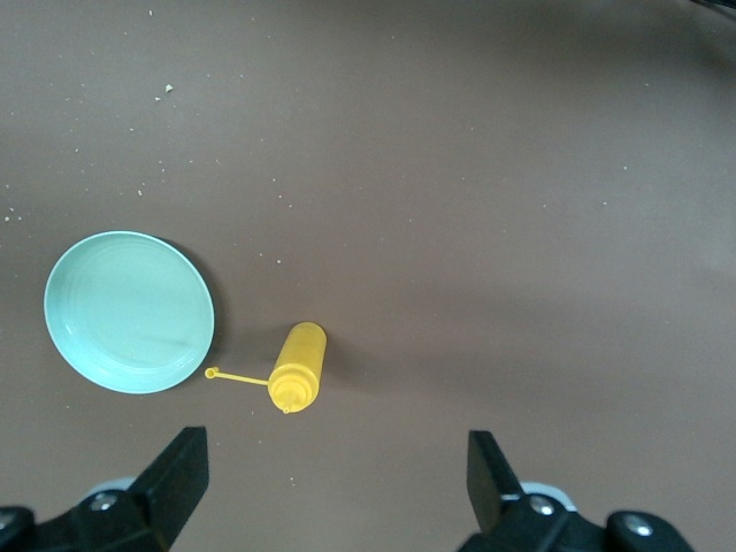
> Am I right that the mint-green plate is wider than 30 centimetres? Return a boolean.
False
